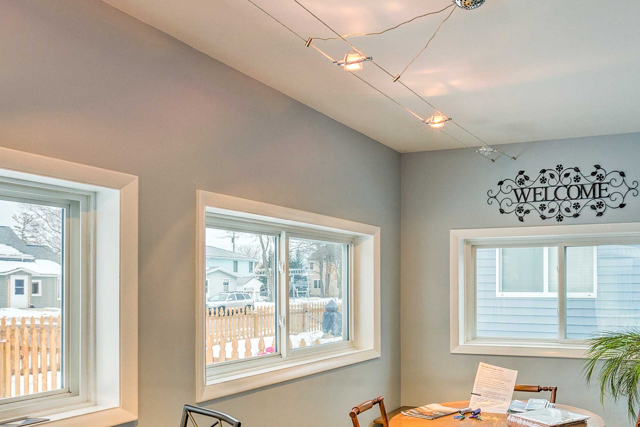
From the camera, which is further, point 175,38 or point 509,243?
point 509,243

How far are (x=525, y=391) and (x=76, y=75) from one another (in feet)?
10.4

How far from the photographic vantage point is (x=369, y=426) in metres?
4.21

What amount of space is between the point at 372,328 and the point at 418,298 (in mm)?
559

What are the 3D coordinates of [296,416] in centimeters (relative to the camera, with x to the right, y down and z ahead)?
(-12, 115, 346)

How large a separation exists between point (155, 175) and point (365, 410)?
5.58 ft

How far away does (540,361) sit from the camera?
4261mm

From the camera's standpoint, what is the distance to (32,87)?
2241 mm

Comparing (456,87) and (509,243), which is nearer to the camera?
(456,87)

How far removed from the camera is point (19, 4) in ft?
7.31

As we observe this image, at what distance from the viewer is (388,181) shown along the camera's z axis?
4755mm

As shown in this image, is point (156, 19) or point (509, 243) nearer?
point (156, 19)

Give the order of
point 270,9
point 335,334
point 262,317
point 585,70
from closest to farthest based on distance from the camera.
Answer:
1. point 270,9
2. point 585,70
3. point 262,317
4. point 335,334

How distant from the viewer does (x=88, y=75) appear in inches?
95.8

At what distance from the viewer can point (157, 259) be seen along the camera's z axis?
106 inches

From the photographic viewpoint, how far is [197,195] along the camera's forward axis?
288 cm

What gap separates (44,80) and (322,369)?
7.15ft

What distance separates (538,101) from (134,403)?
8.60 ft

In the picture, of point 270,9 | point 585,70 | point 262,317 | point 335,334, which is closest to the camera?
point 270,9

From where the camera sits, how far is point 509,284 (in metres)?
4.67

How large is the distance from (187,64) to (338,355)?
2142 mm

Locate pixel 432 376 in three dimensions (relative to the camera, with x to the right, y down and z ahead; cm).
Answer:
(88, 128, 467)

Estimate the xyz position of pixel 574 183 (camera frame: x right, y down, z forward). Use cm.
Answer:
(185, -22, 428)
